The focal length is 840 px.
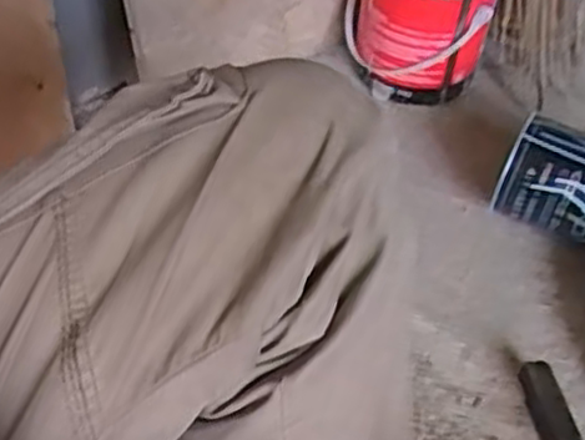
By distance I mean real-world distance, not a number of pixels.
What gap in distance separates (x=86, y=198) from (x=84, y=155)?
21mm

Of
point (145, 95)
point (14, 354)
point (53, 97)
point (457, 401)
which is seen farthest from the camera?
point (53, 97)

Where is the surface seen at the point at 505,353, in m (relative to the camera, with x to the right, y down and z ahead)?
(0.203, 0.128, 0.801)

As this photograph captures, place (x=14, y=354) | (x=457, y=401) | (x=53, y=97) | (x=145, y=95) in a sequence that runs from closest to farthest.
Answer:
(x=14, y=354)
(x=145, y=95)
(x=457, y=401)
(x=53, y=97)

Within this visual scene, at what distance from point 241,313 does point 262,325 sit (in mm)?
12

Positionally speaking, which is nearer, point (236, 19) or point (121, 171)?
point (121, 171)

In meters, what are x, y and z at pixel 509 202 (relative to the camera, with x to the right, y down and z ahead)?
(0.227, -0.018, 0.881)

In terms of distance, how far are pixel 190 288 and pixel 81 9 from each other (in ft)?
2.085

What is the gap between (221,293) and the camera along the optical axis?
36.7 cm

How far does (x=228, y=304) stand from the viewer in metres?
0.367

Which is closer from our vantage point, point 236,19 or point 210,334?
point 210,334

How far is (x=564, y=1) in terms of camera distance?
3.632 feet

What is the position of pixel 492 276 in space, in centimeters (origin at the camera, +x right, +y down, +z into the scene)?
(20.6, 5.8, 86.7)

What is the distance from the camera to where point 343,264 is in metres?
0.402

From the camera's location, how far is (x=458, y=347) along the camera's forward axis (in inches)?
31.67

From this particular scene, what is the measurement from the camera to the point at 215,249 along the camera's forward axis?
0.368m

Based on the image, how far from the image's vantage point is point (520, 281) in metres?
0.857

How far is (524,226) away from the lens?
882 millimetres

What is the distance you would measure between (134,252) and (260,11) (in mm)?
667

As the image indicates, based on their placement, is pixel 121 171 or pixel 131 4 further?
pixel 131 4

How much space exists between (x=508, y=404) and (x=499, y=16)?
51.7 cm

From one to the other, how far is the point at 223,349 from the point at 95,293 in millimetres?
60

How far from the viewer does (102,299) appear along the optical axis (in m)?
0.354
